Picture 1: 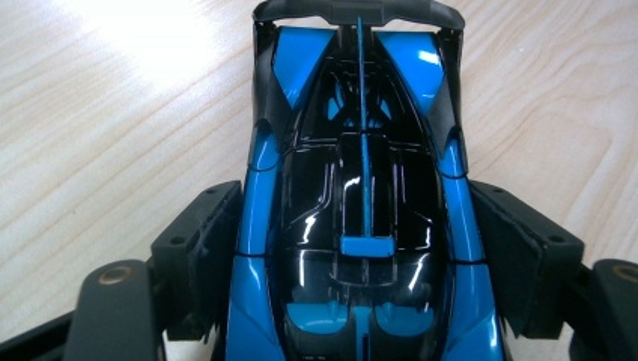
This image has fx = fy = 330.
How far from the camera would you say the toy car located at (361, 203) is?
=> Roughly 7.4cm
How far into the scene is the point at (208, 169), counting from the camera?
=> Roughly 11.8cm
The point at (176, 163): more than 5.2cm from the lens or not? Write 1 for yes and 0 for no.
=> 1
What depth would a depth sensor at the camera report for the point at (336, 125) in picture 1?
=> Roughly 8.4cm
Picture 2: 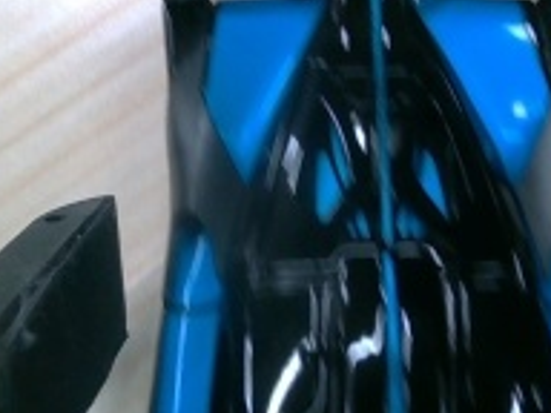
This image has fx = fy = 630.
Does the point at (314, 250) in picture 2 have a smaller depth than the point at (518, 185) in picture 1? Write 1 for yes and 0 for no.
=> 1
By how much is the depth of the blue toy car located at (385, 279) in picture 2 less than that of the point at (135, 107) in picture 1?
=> 5.3cm
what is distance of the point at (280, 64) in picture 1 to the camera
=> Roughly 9.4cm
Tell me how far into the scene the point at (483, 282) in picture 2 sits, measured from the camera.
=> Roughly 7.6cm
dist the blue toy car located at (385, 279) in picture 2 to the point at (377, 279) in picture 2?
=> Roughly 0.1cm
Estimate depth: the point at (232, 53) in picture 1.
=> Roughly 14.4cm
